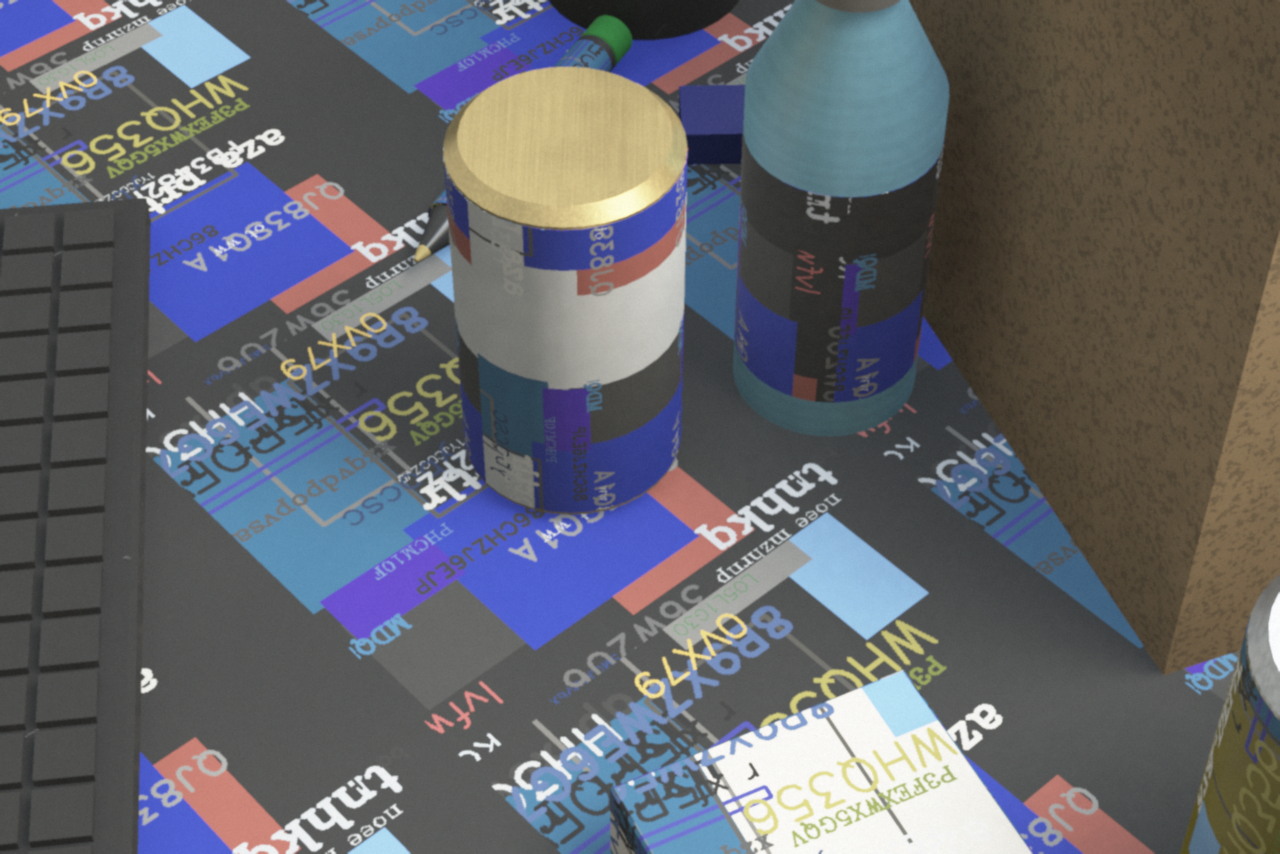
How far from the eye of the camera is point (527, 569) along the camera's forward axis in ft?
2.321

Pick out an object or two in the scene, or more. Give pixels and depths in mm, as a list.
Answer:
- can (568, 286): 649 mm

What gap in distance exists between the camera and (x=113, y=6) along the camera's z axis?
891 mm

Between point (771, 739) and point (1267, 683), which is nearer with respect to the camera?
point (1267, 683)

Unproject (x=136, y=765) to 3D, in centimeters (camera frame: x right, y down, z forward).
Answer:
(-13.5, 9.1, 65.0)

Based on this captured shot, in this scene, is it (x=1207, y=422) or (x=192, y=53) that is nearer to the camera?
(x=1207, y=422)

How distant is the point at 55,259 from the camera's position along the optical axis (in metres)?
0.777

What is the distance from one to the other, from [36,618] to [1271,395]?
0.339m

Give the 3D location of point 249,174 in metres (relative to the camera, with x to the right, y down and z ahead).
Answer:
(-0.133, -0.086, 0.827)

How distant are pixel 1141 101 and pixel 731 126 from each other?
240 mm

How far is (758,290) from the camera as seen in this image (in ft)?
2.346

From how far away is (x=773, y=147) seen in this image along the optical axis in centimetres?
67.2

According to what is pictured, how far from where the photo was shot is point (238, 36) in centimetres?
87.9

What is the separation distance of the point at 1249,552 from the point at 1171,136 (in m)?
0.124

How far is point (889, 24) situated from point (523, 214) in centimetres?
11.2

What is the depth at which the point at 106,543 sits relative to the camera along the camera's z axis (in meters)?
0.696

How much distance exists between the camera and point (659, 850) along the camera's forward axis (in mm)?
605

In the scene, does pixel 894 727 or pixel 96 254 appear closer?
pixel 894 727
